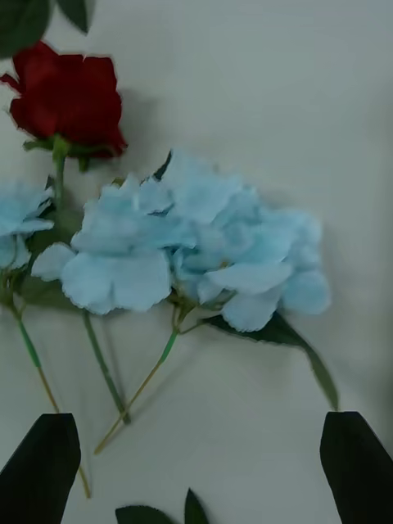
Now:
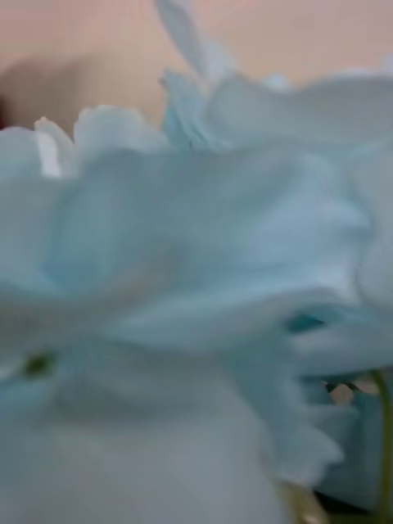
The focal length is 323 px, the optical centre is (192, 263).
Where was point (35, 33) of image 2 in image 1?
[139, 84]
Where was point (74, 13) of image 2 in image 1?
[160, 82]
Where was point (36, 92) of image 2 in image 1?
[133, 113]
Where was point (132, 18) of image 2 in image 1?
[185, 95]
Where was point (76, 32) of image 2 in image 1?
[159, 92]
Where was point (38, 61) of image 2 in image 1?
[138, 98]
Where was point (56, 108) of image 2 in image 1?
[142, 124]
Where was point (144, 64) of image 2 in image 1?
[185, 119]
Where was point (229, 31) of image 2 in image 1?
[223, 118]
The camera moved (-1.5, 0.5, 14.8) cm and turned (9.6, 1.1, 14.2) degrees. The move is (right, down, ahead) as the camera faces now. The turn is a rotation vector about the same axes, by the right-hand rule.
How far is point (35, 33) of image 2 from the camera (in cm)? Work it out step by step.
Match in image 1: (139, 84)
Lens distortion: small
Without the rotation = (139, 84) rotated by (-9.6, -1.1, -14.2) degrees = (103, 166)
Shift in y = 166 − 33 = 133 px
Pixels from centre = 166 − 263 = -97 px
Depth = (focal length × move down − pixels from centre × move ahead) / shift = (323 × 0.5 − (-97) × 14.8) / 133 = (161.5 − (-1435.6)) / 133 = 1597.1 / 133 = 12.0 cm
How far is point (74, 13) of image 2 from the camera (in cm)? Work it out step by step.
Match in image 1: (160, 82)
Lens distortion: small
Without the rotation = (160, 82) rotated by (-9.6, -1.1, -14.2) degrees = (122, 159)
Shift in y = 159 − 13 = 146 px
Pixels from centre = 159 − 263 = -104 px
Depth = (focal length × move down − pixels from centre × move ahead) / shift = (323 × 0.5 − (-104) × 14.8) / 146 = (161.5 − (-1539.2)) / 146 = 1700.7 / 146 = 11.6 cm
